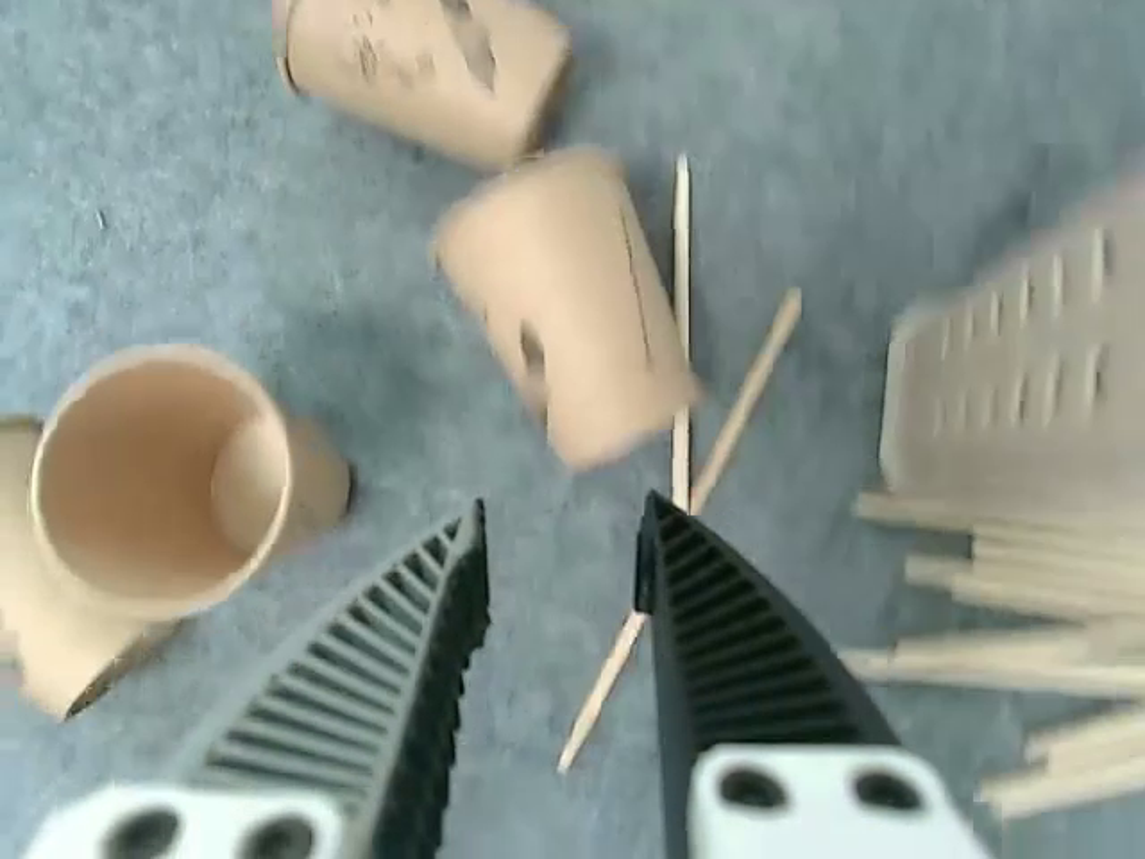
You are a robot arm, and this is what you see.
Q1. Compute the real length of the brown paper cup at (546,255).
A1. 3.6 inches

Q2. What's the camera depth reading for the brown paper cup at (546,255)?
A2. 9.8 inches

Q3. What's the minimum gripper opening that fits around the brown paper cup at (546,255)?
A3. 2.4 inches

